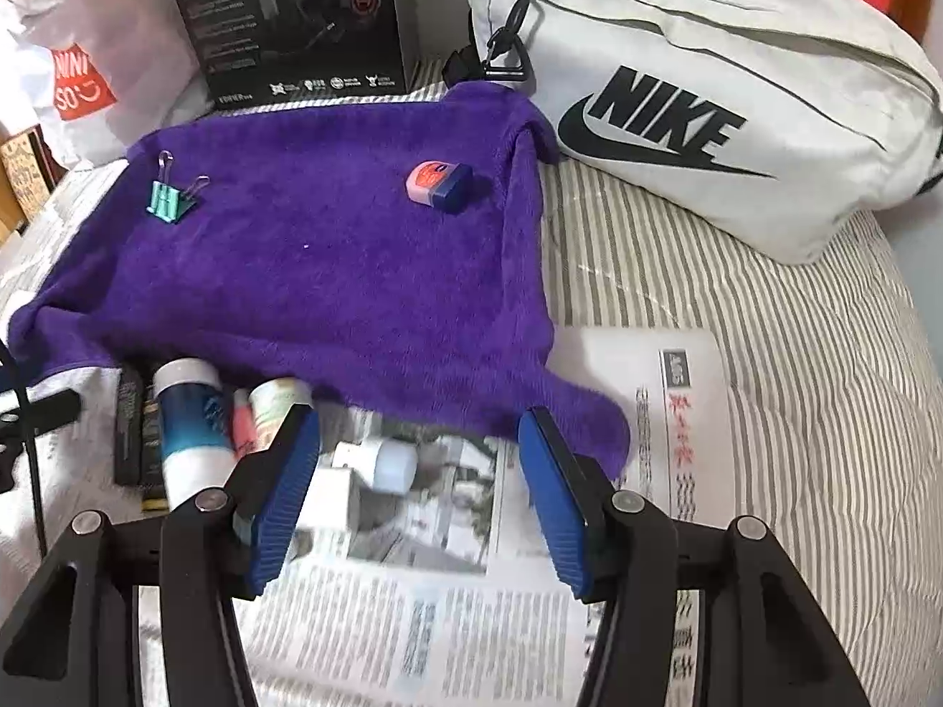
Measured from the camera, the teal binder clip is 0.296 meters away.
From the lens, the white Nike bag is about 0.189 meters away.
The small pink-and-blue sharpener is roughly 0.041 meters across.
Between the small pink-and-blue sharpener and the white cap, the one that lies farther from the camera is the small pink-and-blue sharpener.
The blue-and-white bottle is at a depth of 0.173 meters.
